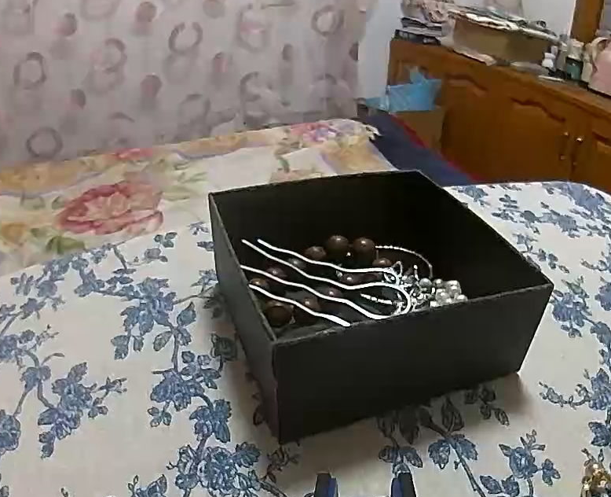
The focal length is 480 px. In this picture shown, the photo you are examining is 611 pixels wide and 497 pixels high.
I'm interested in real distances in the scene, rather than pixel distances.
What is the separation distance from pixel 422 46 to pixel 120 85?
1.295 metres

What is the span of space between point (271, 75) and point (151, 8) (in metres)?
0.623

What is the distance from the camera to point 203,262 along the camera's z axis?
1.004ft

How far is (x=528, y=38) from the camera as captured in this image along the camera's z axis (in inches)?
63.20

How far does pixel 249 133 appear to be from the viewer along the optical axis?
4.769 ft

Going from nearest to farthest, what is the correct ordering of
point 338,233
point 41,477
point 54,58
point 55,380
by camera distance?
1. point 41,477
2. point 55,380
3. point 338,233
4. point 54,58

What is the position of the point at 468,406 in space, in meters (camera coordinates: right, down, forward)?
(0.075, 0.071, 0.205)

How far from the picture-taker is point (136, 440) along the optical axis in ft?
0.617

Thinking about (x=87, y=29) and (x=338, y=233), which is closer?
(x=338, y=233)

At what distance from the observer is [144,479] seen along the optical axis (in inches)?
6.75

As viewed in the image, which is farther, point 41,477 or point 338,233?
point 338,233

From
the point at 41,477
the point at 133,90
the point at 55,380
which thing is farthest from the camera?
the point at 133,90

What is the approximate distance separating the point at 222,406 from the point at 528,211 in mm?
314

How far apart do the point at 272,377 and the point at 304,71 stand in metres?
2.141

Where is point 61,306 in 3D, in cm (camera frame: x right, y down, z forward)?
(-15.1, 2.7, 27.1)

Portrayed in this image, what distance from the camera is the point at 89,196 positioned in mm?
1115

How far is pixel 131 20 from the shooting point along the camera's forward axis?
1.745 m

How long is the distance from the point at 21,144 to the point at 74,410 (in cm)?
198.0

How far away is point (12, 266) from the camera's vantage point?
83.8 centimetres

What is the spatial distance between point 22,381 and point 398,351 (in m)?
0.192

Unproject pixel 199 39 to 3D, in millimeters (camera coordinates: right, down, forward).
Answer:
(-459, -907, 1903)

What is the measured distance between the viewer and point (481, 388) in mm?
213

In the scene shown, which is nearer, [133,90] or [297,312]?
[297,312]
